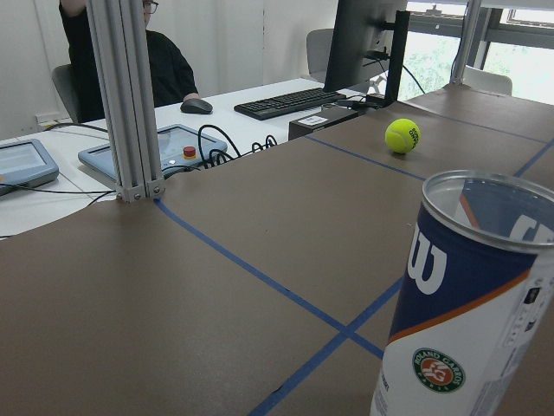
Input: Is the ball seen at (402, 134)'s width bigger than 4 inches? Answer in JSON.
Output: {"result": false}
